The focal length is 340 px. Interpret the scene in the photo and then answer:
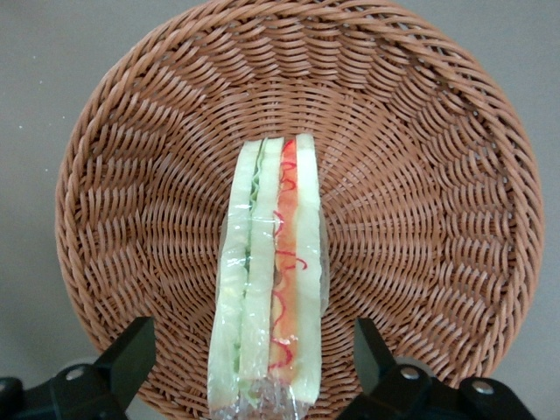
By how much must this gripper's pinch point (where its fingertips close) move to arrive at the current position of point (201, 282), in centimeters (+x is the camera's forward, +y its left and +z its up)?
(9.1, 4.9, 0.2)

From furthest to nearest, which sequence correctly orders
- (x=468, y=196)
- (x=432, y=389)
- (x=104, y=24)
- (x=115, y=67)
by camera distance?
(x=104, y=24)
(x=468, y=196)
(x=115, y=67)
(x=432, y=389)

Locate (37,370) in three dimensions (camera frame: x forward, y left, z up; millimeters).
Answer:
(300, 217, -138)

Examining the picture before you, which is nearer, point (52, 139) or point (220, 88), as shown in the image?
point (220, 88)

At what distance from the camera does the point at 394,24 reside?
0.589ft

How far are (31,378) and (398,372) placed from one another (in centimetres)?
34.0

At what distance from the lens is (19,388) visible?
0.344ft

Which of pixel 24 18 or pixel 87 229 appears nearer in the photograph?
pixel 87 229

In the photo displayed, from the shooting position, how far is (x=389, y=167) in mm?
230

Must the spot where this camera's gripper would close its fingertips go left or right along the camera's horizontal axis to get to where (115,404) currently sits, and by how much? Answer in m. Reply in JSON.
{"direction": "left", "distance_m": 0.030}

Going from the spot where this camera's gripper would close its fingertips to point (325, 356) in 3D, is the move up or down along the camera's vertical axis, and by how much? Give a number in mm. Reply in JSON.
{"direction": "down", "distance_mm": 57}

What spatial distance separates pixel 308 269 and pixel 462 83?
125 mm

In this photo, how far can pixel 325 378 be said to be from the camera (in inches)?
10.10

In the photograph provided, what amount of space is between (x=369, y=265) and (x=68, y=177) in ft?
0.679

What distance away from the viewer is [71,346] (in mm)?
293

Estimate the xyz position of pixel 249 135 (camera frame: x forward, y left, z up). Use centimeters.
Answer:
(23.4, 2.3, 5.5)

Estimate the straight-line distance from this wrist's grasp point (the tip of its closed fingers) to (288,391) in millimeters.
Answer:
34

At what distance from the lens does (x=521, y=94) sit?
229 mm

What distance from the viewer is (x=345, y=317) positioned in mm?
255

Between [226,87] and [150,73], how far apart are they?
52 mm

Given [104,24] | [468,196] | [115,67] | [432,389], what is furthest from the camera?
[104,24]

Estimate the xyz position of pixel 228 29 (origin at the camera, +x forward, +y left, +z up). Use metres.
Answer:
(0.189, 0.030, 0.104)

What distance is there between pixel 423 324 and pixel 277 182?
0.499 ft

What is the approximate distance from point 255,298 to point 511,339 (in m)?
0.158

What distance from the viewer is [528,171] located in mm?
184

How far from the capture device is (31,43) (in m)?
0.248

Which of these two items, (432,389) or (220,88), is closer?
(432,389)
